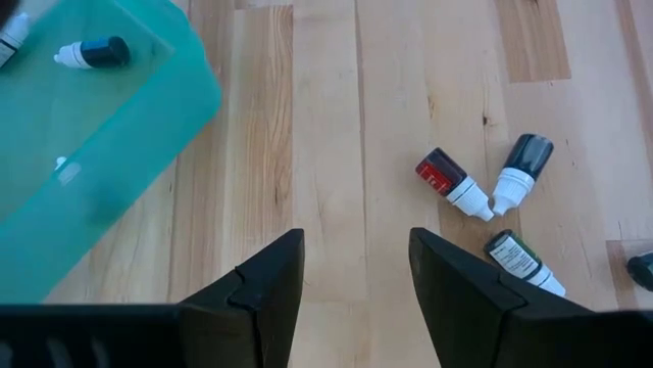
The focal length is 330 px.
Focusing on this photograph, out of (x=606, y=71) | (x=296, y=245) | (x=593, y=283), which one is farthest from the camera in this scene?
(x=606, y=71)

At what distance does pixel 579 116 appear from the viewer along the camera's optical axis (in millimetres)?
200

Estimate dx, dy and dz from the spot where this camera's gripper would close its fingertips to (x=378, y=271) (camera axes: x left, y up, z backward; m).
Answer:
(-0.018, -0.029, -0.081)

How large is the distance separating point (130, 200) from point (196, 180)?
0.143 feet

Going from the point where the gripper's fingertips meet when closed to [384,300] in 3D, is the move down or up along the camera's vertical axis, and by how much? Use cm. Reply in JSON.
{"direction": "down", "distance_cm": 4.5}

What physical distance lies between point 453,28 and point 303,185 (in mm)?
146

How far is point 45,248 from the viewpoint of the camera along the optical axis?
175mm

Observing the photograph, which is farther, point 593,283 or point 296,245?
point 593,283

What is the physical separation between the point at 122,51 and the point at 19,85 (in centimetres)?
8.8

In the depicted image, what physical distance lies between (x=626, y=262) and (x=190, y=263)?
9.82 inches

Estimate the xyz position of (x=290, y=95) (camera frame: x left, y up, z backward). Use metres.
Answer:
(0.025, 0.061, -0.220)

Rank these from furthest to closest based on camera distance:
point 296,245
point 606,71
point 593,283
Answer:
1. point 606,71
2. point 593,283
3. point 296,245

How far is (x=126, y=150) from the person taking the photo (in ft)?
0.57

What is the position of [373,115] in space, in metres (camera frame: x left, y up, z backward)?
(-0.029, 0.046, -0.212)

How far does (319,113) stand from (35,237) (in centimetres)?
16.7

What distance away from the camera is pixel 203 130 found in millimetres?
221

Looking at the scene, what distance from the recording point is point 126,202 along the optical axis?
0.684 ft

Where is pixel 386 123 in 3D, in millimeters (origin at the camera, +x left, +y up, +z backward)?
(-37, 41, -210)

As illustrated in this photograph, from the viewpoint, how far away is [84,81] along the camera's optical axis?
0.777 ft

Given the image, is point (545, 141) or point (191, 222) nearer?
point (545, 141)

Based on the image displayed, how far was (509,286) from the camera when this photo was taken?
65 millimetres

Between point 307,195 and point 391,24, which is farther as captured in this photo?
point 391,24

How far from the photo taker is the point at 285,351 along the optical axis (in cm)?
8.3

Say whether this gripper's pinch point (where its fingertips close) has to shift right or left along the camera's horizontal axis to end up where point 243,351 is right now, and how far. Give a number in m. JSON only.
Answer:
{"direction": "left", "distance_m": 0.024}

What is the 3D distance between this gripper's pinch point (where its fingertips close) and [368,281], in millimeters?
89

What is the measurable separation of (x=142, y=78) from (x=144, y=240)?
4.52 inches

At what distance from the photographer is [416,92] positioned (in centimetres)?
21.3
